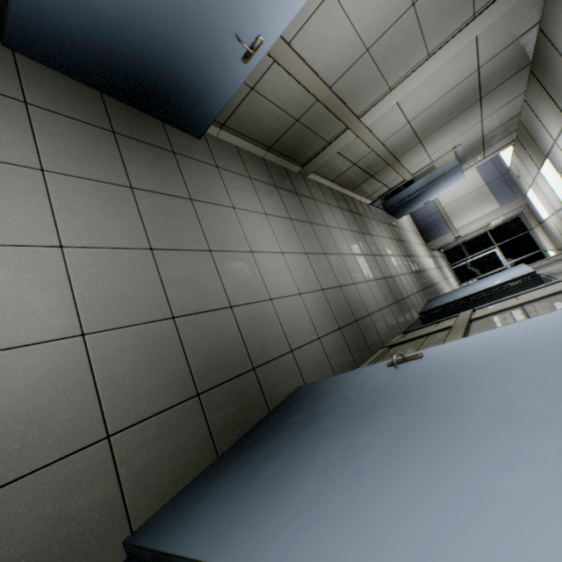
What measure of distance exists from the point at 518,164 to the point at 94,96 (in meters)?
10.1

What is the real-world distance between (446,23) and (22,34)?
3768 mm

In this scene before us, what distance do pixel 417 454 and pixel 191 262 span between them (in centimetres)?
179

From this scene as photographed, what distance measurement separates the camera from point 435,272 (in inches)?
392

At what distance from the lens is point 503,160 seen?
365 inches

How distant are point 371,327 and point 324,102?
2934mm

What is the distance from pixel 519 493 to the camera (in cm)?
58

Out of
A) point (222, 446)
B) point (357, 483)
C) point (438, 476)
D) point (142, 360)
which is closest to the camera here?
point (438, 476)

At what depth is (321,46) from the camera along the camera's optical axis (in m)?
2.67

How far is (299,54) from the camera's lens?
2654mm

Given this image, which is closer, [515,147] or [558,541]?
[558,541]

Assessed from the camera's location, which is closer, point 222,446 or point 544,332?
point 544,332

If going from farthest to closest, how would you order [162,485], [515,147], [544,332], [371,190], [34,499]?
1. [515,147]
2. [371,190]
3. [162,485]
4. [544,332]
5. [34,499]

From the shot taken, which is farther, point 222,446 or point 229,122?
point 229,122

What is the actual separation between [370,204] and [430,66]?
379 centimetres

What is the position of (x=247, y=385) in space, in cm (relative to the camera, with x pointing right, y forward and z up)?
(-24, 199, -74)

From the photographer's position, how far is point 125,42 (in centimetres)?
192

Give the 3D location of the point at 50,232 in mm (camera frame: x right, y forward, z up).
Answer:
(-1230, 1500, 260)

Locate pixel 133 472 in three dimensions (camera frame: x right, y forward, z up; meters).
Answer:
(-0.69, 1.31, -0.89)

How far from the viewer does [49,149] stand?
1.70m

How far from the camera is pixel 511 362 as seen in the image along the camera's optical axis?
1.10 m

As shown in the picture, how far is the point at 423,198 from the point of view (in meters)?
8.04

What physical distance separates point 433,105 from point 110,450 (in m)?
5.53
